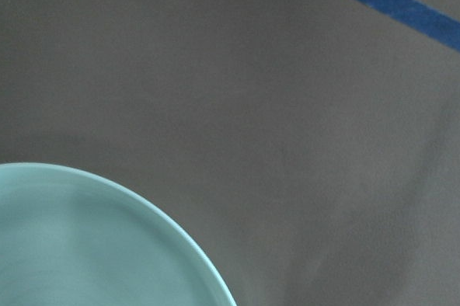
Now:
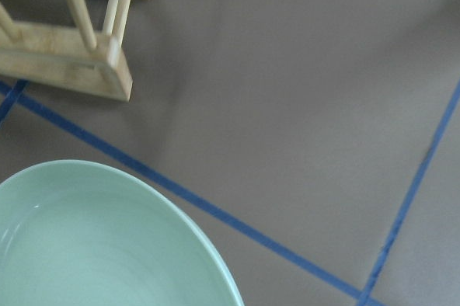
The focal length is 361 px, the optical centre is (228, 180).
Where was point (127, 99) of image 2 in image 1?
out of view
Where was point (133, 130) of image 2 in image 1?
out of view
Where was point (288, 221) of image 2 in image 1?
out of view
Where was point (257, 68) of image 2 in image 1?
out of view
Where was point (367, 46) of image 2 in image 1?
out of view
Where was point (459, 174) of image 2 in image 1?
out of view
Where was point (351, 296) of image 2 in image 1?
out of view
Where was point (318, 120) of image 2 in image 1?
out of view
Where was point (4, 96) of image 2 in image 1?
out of view
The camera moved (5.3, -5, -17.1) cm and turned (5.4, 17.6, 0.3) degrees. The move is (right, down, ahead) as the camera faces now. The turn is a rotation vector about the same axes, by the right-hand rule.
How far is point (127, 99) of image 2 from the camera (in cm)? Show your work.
Match in image 1: out of view, so can't triangulate
Depth ≈ 32.7 cm
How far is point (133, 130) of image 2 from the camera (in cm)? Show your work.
Match in image 1: out of view, so can't triangulate
Depth ≈ 32.8 cm
